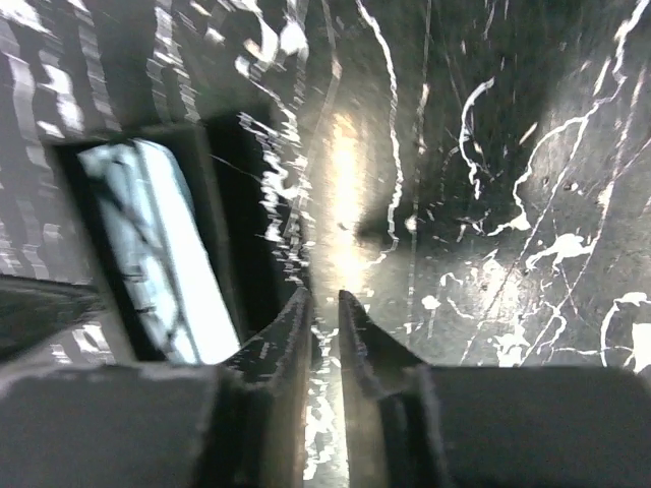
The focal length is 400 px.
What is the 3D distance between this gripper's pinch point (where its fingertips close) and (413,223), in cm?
4.7

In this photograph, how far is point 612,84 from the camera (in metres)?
0.119

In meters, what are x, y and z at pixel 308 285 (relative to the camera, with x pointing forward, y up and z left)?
(0.189, -0.017, 0.010)

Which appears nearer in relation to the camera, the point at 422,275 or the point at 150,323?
the point at 422,275

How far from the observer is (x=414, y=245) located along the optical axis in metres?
0.162

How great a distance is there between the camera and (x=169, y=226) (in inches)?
7.64

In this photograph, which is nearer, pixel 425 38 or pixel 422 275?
pixel 425 38

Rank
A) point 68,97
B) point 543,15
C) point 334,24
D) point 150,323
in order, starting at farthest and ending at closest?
point 150,323 → point 68,97 → point 334,24 → point 543,15

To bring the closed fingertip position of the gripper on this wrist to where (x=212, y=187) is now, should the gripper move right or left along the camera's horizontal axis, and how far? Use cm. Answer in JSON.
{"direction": "left", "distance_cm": 5.3}

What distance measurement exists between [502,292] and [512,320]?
0.013 meters

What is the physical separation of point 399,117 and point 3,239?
0.900 feet

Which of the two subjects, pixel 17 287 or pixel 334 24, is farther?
pixel 17 287

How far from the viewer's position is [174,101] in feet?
0.574

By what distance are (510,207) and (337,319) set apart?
0.092 meters

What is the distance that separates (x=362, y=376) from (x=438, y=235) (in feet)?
0.310

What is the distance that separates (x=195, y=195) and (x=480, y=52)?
0.131 m

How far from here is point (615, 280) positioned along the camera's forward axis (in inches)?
5.52

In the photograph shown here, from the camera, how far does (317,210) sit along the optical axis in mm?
171

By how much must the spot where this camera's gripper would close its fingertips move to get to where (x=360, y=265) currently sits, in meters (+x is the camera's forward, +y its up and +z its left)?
(0.026, 0.012, -0.015)

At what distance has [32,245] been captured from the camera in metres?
0.255

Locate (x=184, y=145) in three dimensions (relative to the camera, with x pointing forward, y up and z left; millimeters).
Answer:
(181, 47, 66)

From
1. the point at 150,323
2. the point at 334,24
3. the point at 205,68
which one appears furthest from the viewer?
the point at 150,323

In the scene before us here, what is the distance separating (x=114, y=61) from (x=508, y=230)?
0.600 feet

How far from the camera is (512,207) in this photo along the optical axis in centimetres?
14.3

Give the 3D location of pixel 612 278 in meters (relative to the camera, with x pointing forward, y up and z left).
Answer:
(0.140, -0.011, -0.101)

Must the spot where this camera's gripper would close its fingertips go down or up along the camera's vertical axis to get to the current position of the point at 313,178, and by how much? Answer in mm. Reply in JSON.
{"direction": "up", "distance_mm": 48}

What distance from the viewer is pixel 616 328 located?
0.481 ft
